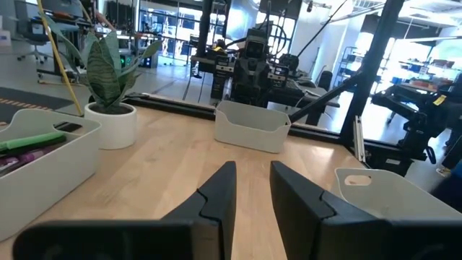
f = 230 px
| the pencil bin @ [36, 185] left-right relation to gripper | left |
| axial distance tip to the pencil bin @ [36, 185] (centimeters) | 13 |
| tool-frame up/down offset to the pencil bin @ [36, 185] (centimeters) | 9 down |
